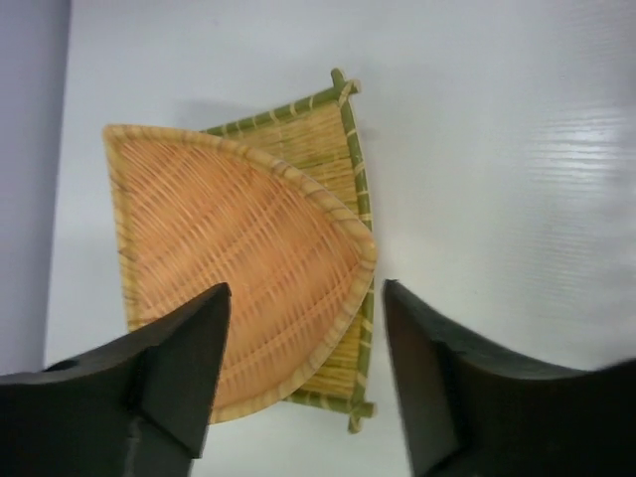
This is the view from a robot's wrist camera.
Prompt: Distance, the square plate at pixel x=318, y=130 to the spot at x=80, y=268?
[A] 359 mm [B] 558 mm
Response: [A]

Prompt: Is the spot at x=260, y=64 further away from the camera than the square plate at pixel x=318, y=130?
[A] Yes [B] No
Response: [A]

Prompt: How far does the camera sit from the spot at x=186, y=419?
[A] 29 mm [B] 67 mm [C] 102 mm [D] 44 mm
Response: [C]

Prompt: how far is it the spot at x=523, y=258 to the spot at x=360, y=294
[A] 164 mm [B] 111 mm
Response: [B]

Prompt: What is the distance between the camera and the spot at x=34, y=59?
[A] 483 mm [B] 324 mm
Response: [A]

